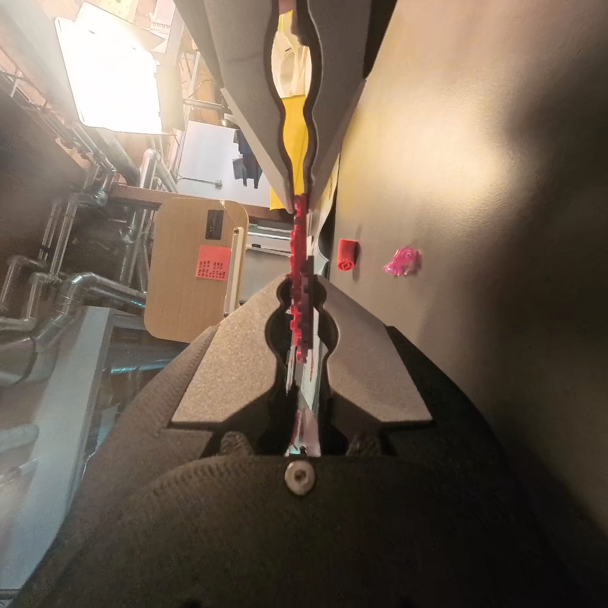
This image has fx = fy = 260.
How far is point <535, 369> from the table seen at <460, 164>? 84 millimetres
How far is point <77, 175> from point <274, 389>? 3807 millimetres
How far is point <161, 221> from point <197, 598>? 715 millimetres
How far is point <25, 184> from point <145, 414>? 3567 millimetres
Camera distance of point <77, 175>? 2697 millimetres
